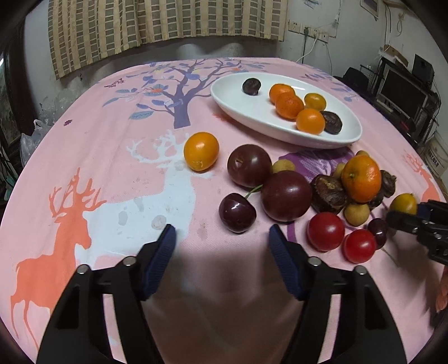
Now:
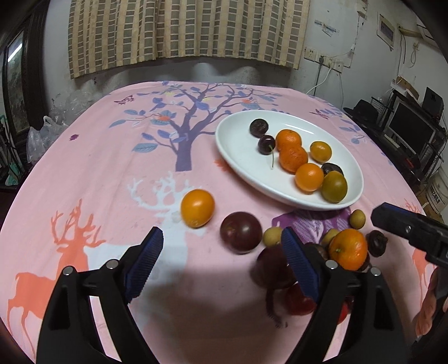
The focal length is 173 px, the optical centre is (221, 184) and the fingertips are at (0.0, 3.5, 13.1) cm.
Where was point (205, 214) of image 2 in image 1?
[210, 154]
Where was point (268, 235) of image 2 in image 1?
[277, 165]
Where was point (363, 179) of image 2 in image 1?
[360, 125]
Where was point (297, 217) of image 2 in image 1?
[303, 157]
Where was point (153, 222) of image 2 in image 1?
[156, 173]
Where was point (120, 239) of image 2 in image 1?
[122, 195]
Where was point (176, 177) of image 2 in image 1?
[175, 133]
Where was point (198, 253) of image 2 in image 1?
[207, 195]
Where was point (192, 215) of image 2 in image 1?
[196, 155]
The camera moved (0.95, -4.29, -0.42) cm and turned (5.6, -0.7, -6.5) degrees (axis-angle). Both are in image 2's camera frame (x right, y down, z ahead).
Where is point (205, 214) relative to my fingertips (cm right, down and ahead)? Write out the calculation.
Match in image 1: (210, 154)
Lens distortion: small
Without the rotation = (210, 154) rotated by (-5.6, 0.7, 6.5) degrees = (215, 170)
Parallax in y = 170 - 214 = -44 px
Pixels from centre = 170 - 184 = -14 px
Depth = (focal length * move down - pixels from centre * move ahead) / parallax = (173 * (-4.29) - (-14) * (-0.42)) / (-44) = (-742.17 - 5.88) / (-44) = -748.05 / (-44) = 17.0 cm
Right of the camera = (x - centre x) * depth / focal length = (205 - 221) * 17.0 / 173 = -1.6 cm
Down from the camera = (y - centre y) * depth / focal length = (214 - 184) * 17.0 / 173 = 2.9 cm
Offset = (right, down, depth) - fingertips = (-1.6, 2.9, 17.0) - (0.0, 3.5, 13.1) = (-1.6, -0.6, 3.9) cm
If I closed now, would that point be between the fingertips? no
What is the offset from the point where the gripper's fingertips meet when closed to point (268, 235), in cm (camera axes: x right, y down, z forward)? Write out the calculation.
Match in image 1: (277, 165)
Lens distortion: too large to triangulate
Estimated depth ~ 15.5 cm
Right of the camera ~ 4.5 cm
Down from the camera ~ 4.8 cm
Offset = (right, down, depth) - fingertips = (4.5, 4.8, 15.5) - (0.0, 3.5, 13.1) = (4.5, 1.3, 2.4) cm
If I closed now, would that point be between the fingertips? no
